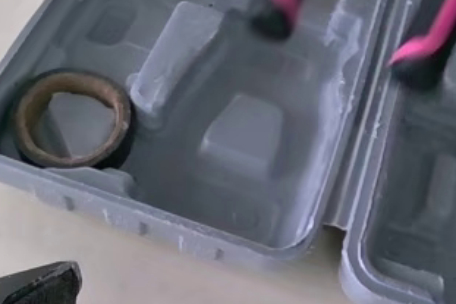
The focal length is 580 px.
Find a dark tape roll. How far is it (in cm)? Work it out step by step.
Pixel: (30, 105)
Opposite edges: (12, 118), (132, 118)
Size in pixels = 132 − 12 = 120 px
Actual size ≈ 4.0 cm
Distance = focal length × actual size ÷ size in pixels = 580 × 4.0 ÷ 120 = 19.3 cm
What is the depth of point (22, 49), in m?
0.203
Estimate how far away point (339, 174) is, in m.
0.197
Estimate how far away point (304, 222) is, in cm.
18.8
